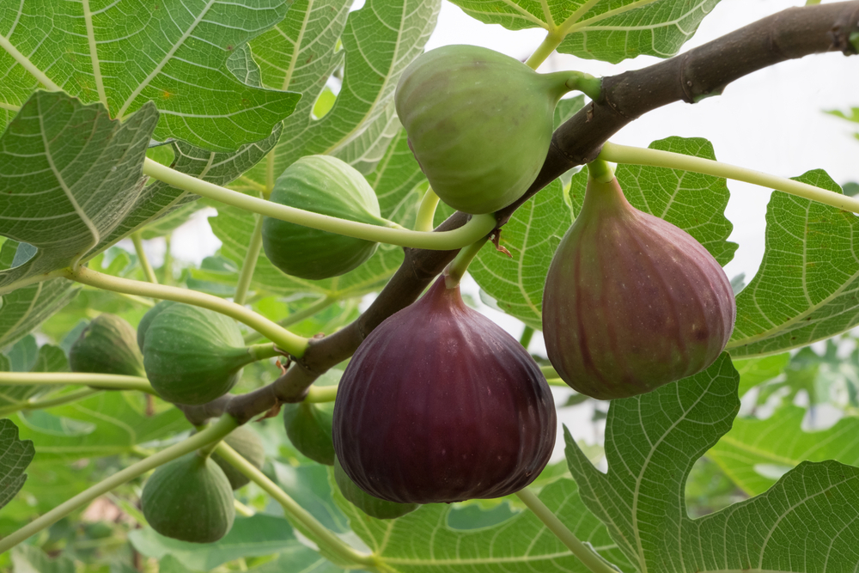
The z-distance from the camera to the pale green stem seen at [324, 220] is 272 mm.
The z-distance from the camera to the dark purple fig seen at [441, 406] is 259 mm.
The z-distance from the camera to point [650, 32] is 307 mm.
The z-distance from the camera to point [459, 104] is 239 mm.
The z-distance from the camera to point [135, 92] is 280 mm.
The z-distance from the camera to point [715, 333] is 259 mm.
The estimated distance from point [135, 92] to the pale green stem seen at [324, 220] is 56 mm.
